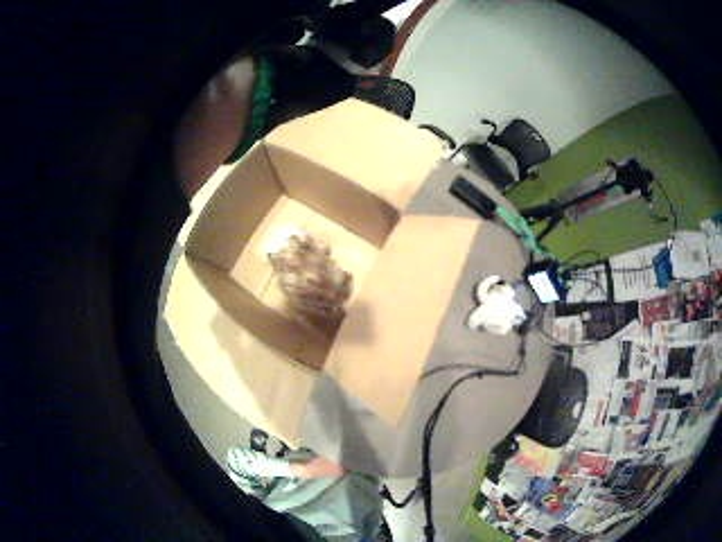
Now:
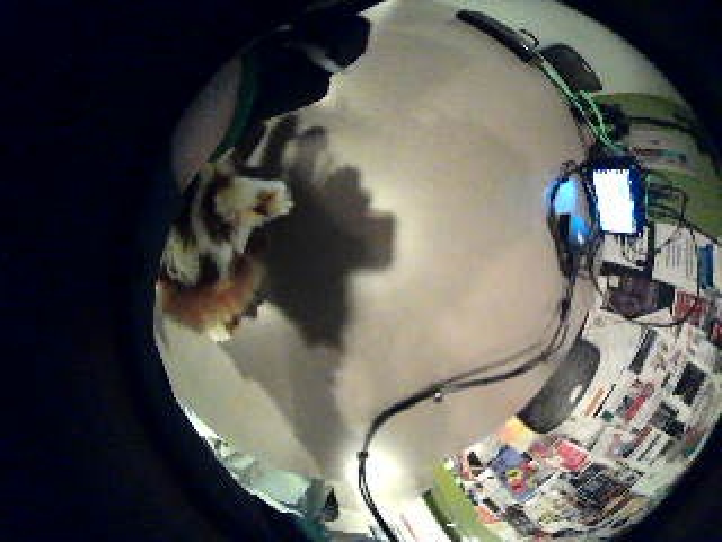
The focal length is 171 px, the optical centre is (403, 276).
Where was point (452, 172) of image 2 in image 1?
[459, 312]
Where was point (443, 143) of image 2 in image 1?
[455, 302]
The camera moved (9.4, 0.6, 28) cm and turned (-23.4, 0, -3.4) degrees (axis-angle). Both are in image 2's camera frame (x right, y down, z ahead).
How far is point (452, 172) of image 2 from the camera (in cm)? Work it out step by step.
Match in image 1: (459, 312)
Lens distortion: too large to triangulate
Depth by eye ≈ 10.8 cm
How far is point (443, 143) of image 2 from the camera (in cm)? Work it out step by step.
Match in image 1: (455, 302)
Lens distortion: too large to triangulate
Depth by eye ≈ 10.1 cm
